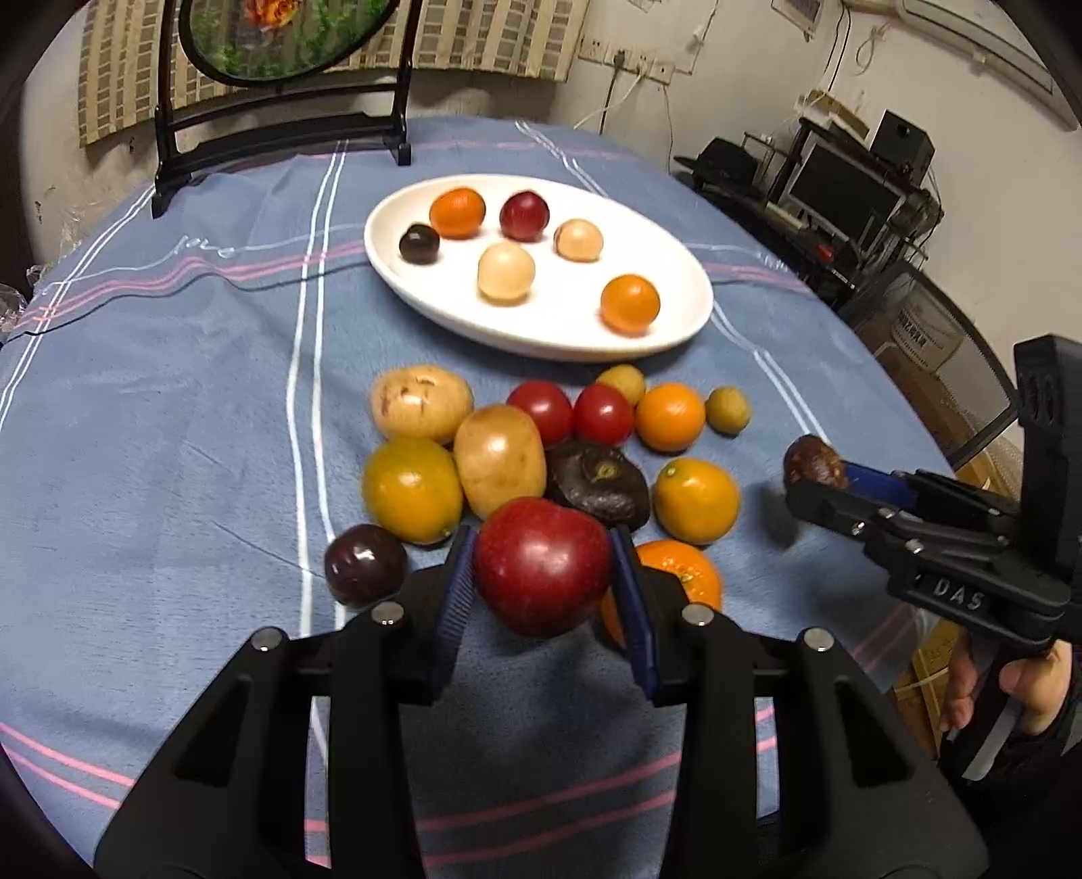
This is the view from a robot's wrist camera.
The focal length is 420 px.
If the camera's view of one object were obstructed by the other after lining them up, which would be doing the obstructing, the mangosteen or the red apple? the red apple
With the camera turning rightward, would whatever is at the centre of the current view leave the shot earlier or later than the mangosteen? earlier
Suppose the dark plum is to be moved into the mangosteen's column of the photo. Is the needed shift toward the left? no
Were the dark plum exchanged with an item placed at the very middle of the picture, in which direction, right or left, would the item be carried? left
